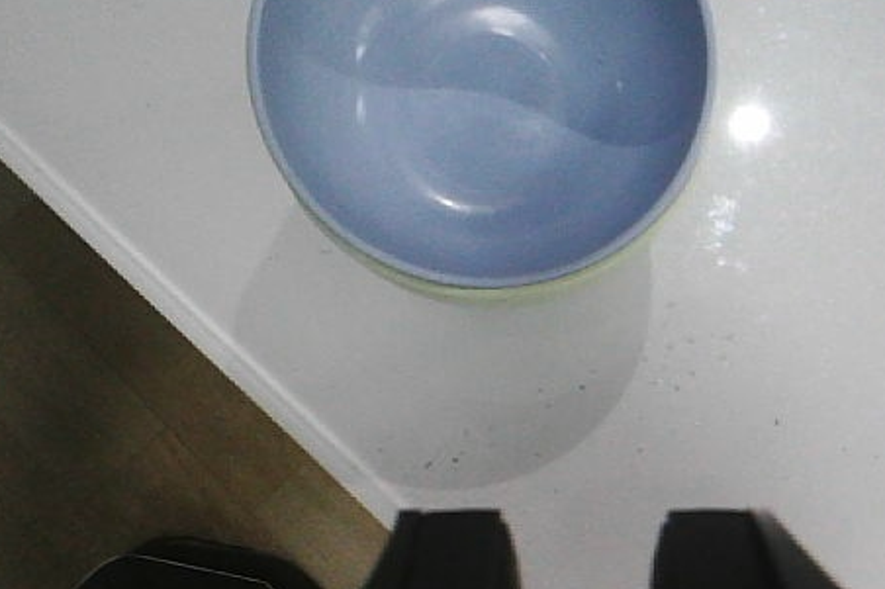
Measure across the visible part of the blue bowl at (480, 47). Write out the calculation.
Actual size ≈ 13.3 cm
Edges: (251, 82), (707, 82)
Size in pixels = 707 − 251 = 456 px
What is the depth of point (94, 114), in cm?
35.7
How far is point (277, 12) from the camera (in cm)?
28.2
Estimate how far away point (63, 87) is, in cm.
36.1
